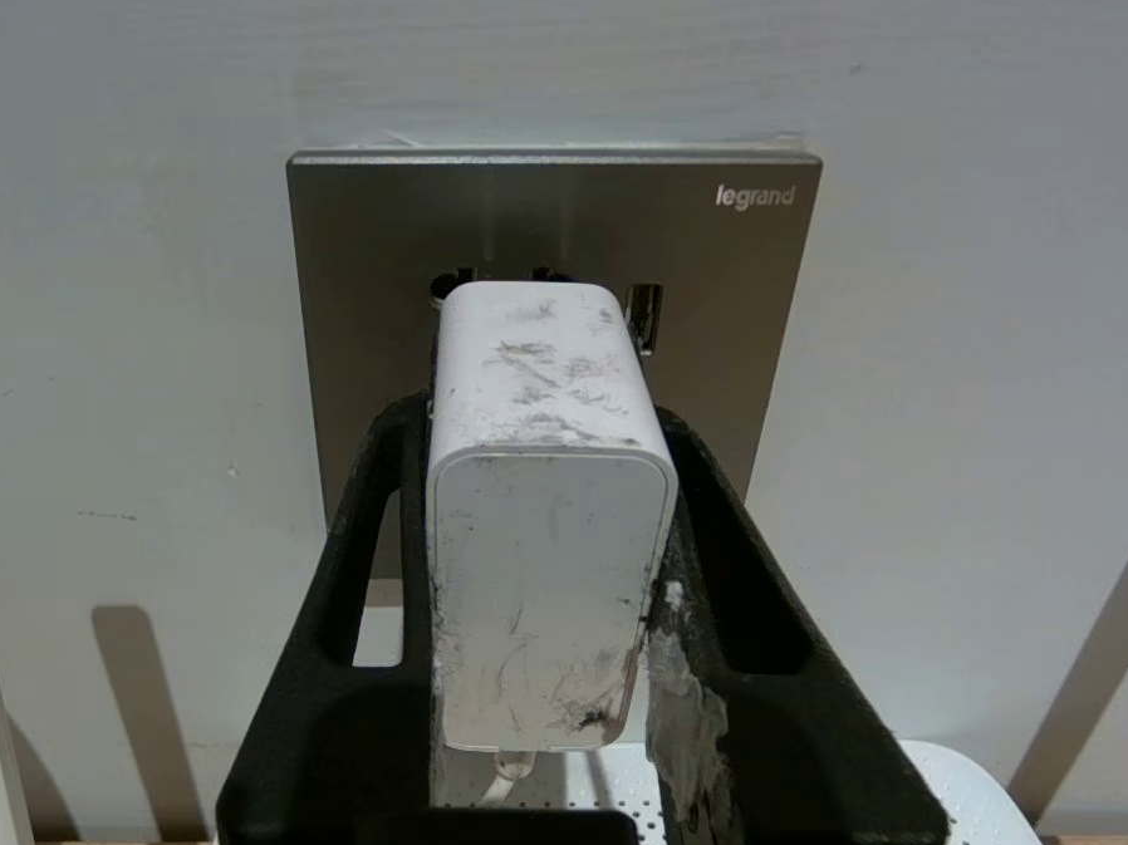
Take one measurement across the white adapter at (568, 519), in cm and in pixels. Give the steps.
Actual size ~ 3.0 cm
Edge pixels: (426, 519), (672, 519)
Size in the image = 672 - 426 = 246 px
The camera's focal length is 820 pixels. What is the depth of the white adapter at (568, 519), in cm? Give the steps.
Depth = focal length * actual size / size in the image = 820 * 3.0 / 246 = 10.0 cm
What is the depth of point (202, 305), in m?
0.150
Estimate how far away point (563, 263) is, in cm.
13.5
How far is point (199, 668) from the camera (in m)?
0.199
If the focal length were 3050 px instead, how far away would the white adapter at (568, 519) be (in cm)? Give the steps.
Depth = focal length * actual size / size in the image = 3050 * 3.0 / 246 = 37.2 cm
